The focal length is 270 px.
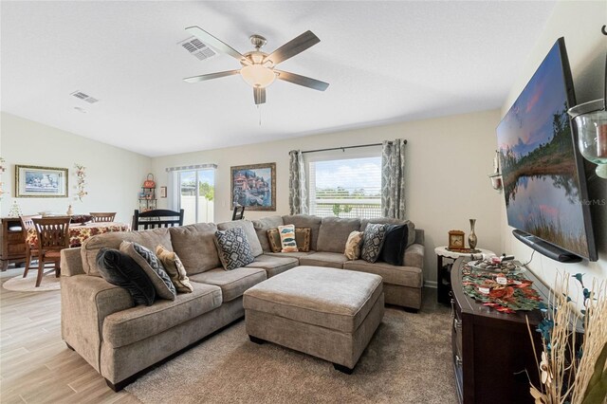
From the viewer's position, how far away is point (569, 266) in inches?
57.2

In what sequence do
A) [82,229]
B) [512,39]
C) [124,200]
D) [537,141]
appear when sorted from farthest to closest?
[124,200], [82,229], [512,39], [537,141]

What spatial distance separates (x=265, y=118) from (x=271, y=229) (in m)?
1.74

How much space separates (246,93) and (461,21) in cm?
248

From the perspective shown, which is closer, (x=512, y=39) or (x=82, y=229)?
(x=512, y=39)

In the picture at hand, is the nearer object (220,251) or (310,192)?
(220,251)

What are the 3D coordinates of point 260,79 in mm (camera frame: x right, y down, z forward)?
(-354, -1008, 2191)

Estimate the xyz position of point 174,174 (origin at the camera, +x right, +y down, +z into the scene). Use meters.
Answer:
(-3.26, -0.71, 6.77)

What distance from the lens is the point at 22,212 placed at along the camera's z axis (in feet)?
16.6

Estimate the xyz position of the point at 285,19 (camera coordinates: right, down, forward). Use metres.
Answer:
(-0.14, -1.46, 2.13)

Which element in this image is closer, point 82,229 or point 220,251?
point 220,251

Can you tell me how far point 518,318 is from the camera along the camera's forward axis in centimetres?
122

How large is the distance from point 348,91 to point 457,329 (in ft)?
8.71

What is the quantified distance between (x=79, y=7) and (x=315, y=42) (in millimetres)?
2097

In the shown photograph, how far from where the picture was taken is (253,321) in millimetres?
2238

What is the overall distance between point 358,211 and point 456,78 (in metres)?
2.32

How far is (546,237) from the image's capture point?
1.42 metres

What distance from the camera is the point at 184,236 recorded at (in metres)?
2.83

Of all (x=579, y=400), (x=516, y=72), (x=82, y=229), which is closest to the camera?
(x=579, y=400)

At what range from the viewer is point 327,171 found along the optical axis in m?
4.71

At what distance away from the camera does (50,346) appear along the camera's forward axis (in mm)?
2254

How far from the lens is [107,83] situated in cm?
357

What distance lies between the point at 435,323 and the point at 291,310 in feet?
5.16
